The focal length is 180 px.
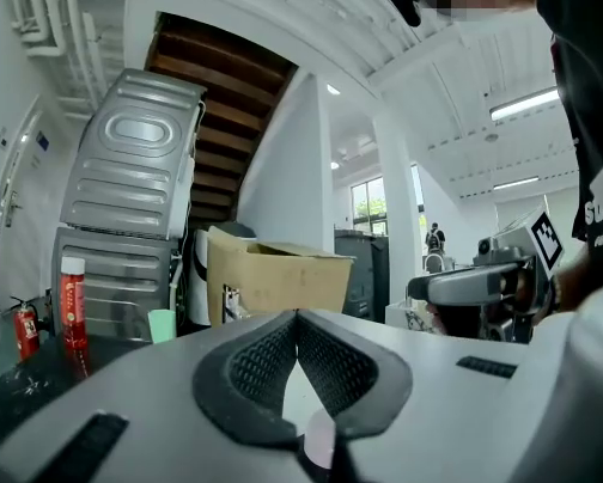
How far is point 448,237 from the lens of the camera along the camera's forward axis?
16.962ft

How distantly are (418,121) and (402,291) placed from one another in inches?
90.37

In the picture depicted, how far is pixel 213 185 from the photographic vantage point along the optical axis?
1.93m

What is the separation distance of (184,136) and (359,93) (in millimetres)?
1634

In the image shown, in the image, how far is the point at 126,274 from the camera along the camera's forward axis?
1.709 feet

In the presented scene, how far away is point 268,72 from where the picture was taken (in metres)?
1.18

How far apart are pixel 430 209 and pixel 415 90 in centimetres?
530.2

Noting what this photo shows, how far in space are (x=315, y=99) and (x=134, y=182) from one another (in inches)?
55.81

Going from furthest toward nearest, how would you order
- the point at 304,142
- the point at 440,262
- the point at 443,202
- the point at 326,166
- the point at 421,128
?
the point at 443,202 > the point at 421,128 > the point at 440,262 > the point at 304,142 > the point at 326,166

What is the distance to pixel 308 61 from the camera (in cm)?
106.4

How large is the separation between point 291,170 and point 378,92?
4.277 ft

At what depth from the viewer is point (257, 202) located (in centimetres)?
196.0

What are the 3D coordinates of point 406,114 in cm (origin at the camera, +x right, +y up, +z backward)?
(142.8, 166.0, -189.2)

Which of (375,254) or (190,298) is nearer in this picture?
(190,298)

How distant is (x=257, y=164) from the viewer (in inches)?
81.80

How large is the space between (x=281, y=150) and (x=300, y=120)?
1.129 feet

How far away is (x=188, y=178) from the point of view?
0.82 meters

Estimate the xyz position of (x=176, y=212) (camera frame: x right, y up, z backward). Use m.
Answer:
(-0.551, 0.122, -0.686)

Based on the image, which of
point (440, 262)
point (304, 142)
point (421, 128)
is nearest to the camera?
point (304, 142)

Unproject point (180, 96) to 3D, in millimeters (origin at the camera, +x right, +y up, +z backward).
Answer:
(-604, 721, -622)

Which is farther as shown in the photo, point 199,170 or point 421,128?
point 421,128

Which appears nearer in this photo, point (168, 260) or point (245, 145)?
point (168, 260)

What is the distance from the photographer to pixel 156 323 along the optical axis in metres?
0.36
